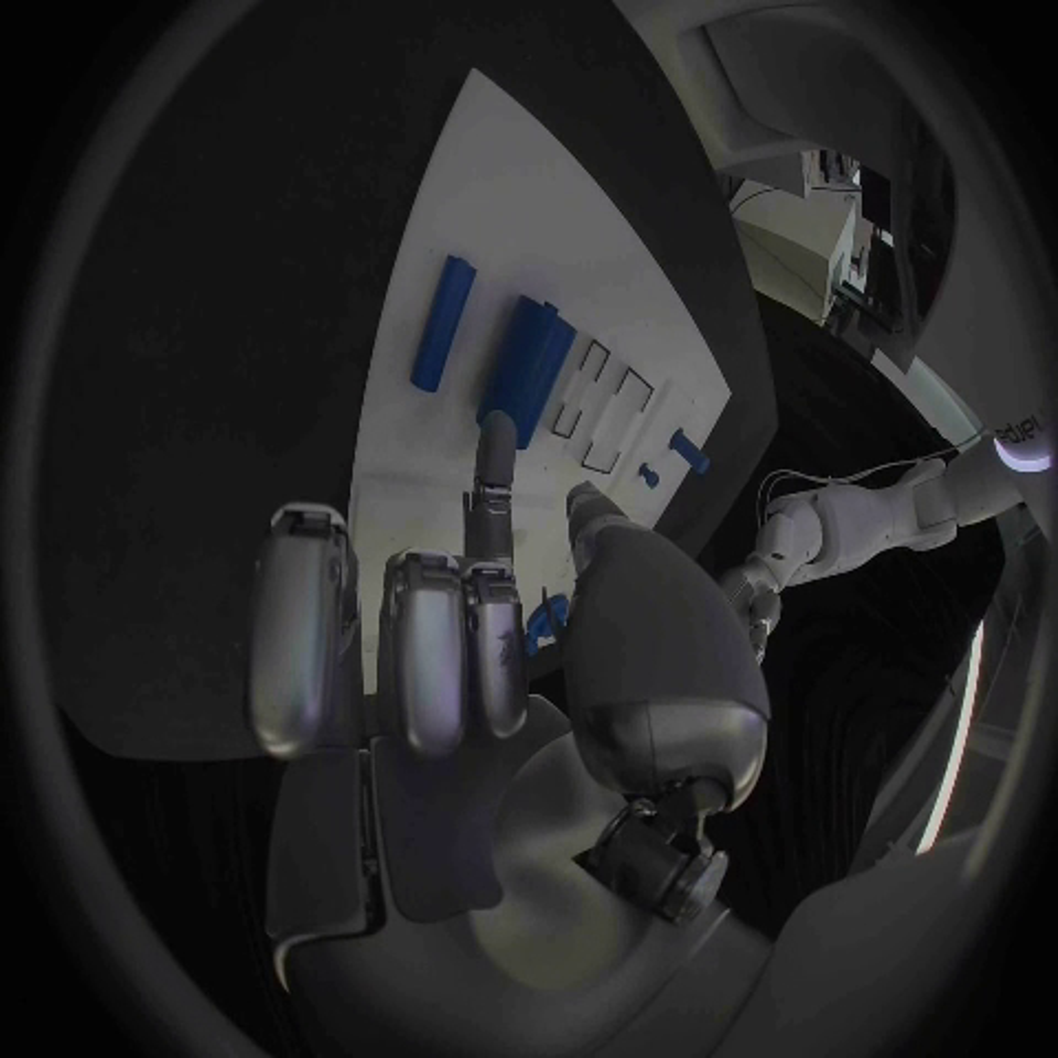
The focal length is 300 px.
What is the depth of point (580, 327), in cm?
17.0
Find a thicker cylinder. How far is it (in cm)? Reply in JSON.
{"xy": [530, 355], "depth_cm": 13.2}
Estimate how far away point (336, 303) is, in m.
0.101
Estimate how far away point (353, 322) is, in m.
0.110
